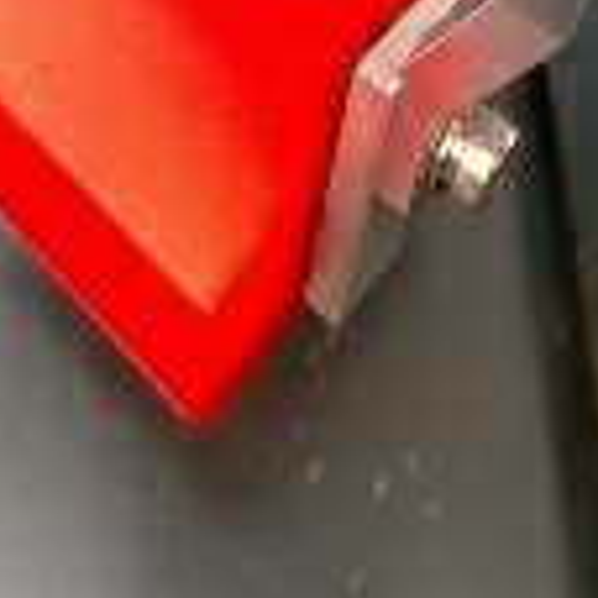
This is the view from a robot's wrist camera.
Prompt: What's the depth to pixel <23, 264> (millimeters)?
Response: 168 mm.

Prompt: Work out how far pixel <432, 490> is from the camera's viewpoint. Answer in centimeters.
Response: 16.4 cm.

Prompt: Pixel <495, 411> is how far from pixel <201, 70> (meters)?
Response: 0.081 m.

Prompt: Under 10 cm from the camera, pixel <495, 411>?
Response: Nope.

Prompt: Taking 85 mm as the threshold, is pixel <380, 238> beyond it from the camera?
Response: Yep.

